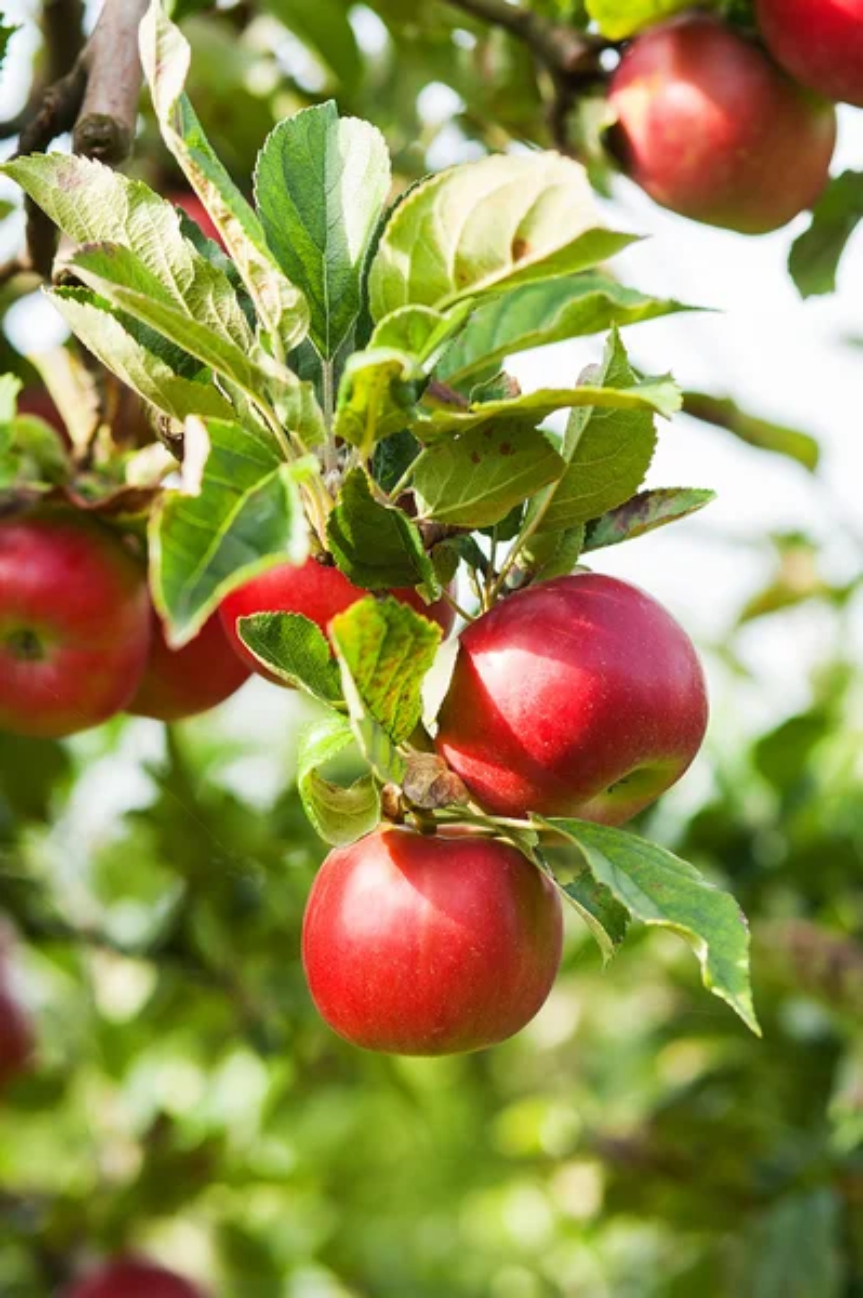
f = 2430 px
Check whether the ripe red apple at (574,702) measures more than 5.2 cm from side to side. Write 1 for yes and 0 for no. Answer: 1
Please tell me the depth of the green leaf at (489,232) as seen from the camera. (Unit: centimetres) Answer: 61.7 cm.
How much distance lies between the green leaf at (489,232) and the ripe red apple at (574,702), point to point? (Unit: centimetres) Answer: 13.0 cm.
